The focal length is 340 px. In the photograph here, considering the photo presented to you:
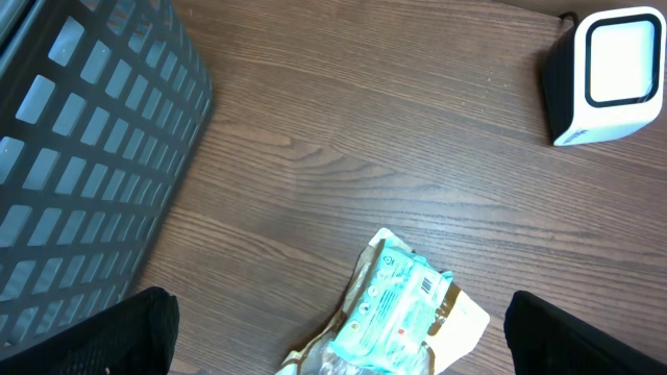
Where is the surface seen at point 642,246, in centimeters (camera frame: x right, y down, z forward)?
(34.9, 6.6, 38.1)

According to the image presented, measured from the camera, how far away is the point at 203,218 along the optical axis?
408 millimetres

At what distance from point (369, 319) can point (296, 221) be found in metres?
0.138

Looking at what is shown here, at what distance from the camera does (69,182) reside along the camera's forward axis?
0.735ft

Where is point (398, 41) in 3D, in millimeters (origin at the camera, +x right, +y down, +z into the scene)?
(81, -190, 433)

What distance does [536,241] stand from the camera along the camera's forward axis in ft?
1.270

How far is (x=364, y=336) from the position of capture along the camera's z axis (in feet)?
1.095

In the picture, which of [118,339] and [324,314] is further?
[324,314]

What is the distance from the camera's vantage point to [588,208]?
0.390 metres

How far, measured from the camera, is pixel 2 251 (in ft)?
0.638

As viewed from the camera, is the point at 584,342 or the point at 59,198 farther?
the point at 59,198

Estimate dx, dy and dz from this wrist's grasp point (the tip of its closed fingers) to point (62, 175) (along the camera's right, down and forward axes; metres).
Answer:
(-0.175, -0.042, 0.120)

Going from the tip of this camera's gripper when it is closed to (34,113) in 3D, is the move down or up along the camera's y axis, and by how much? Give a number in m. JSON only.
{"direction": "up", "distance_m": 0.075}

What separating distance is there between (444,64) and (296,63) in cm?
18.8

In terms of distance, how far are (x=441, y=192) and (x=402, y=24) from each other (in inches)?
8.80

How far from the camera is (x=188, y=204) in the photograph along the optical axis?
41.2 centimetres

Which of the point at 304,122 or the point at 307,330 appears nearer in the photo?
the point at 307,330

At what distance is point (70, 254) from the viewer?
25.1 cm

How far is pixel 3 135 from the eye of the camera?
0.169m

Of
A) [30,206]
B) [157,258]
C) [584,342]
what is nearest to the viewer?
[584,342]

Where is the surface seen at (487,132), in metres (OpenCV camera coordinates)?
(0.184, -0.068, 0.409)

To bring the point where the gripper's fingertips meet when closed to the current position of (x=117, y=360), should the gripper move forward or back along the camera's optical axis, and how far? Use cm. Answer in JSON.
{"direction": "back", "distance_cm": 2.0}

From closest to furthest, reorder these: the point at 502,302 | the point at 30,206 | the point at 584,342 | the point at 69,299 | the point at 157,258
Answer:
the point at 584,342 → the point at 30,206 → the point at 69,299 → the point at 502,302 → the point at 157,258

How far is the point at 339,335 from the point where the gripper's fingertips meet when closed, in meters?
0.268

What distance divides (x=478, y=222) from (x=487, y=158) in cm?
7.7

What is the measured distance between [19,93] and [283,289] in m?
0.294

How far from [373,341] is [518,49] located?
0.391m
